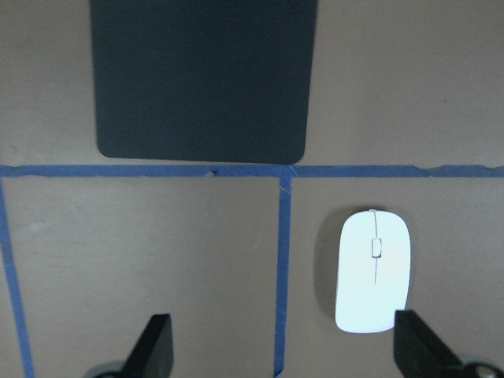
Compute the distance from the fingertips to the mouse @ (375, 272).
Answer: 0.161 m.
